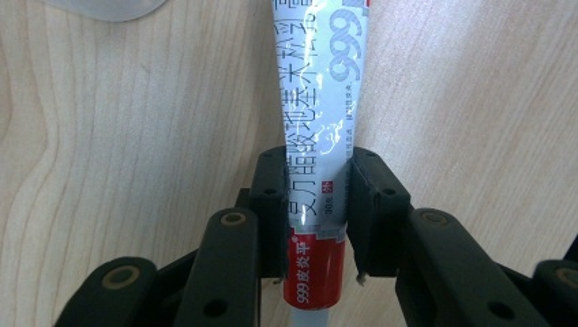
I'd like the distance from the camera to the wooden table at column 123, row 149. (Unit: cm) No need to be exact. 12 centimetres
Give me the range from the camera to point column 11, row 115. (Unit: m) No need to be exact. 0.11 metres
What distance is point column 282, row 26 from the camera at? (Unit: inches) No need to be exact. 3 inches
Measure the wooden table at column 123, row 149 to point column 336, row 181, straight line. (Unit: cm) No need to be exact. 8 centimetres
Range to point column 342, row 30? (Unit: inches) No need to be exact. 3 inches
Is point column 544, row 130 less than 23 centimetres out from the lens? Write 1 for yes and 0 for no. 1
